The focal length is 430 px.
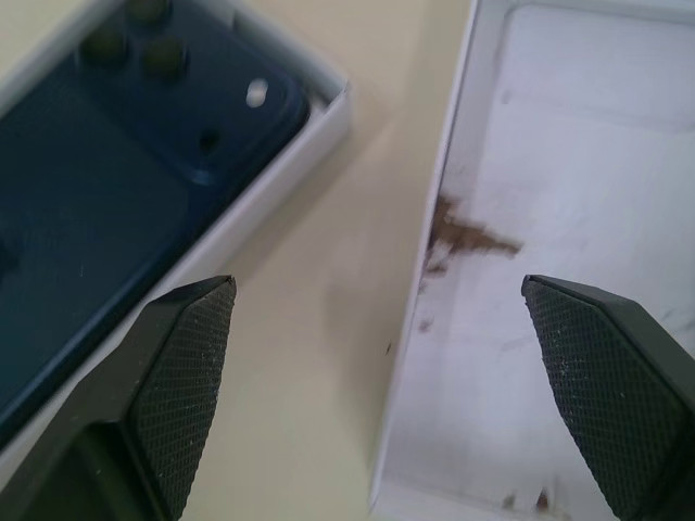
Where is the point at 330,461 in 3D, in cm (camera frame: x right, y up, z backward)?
(-0.4, -6.2, -13.1)

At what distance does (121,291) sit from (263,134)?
6.2 centimetres

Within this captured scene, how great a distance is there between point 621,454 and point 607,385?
10 mm

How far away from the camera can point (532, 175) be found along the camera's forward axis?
14.9cm

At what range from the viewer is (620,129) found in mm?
150

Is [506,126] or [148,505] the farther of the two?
[506,126]

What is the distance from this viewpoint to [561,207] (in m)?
0.14

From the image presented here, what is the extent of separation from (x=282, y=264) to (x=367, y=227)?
32 millimetres

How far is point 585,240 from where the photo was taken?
0.14 m

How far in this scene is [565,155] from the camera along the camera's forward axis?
150mm

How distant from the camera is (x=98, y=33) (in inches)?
5.69

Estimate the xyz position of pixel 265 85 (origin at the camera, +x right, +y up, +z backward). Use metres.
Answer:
(-0.024, 0.055, -0.134)

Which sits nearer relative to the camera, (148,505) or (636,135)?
(148,505)

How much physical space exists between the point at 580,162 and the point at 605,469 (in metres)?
0.11

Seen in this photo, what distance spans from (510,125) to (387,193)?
0.05 m

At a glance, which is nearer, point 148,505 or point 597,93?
point 148,505

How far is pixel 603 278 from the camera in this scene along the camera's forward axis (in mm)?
138

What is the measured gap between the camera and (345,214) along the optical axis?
0.15 m

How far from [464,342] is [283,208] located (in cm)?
7.7

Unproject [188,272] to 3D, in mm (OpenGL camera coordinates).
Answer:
(-47, -4, -129)

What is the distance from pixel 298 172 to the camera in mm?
144
